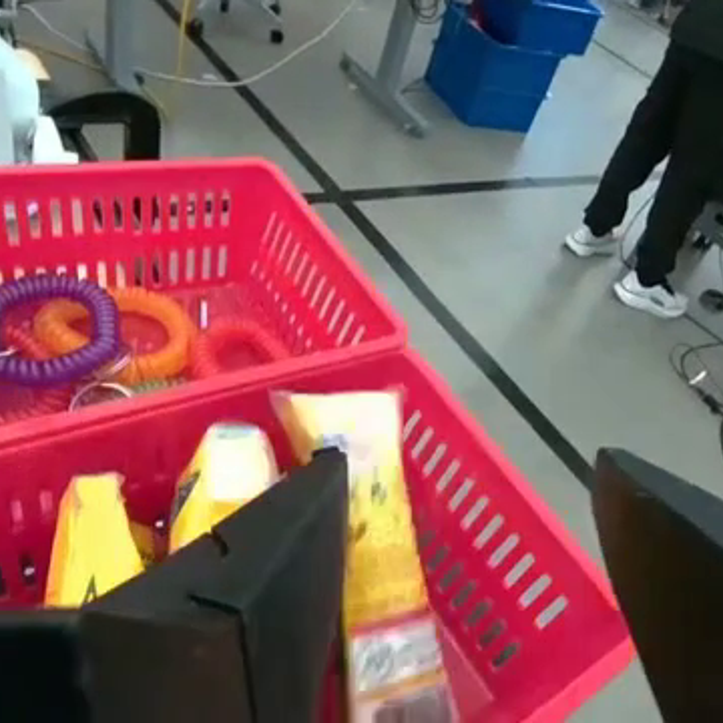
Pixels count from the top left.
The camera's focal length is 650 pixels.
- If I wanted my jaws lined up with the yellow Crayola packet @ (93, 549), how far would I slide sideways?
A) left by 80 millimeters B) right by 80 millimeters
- A) left by 80 millimeters
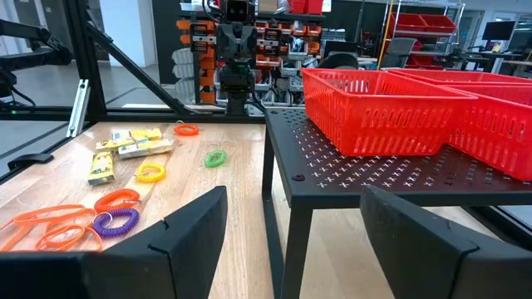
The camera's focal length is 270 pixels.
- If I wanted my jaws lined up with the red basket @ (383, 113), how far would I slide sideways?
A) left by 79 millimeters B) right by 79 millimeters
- B) right by 79 millimeters
